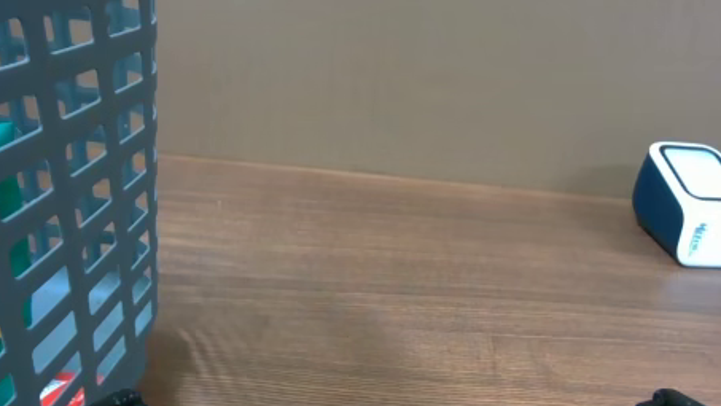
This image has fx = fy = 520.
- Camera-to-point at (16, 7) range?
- 16.6cm
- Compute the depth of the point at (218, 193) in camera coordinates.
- 55.8cm
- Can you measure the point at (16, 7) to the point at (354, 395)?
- 25.7cm
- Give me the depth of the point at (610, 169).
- 60.8cm
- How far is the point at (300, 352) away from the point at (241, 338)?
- 4.4cm
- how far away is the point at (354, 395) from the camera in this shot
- 32.1cm
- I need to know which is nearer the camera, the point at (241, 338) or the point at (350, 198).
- The point at (241, 338)
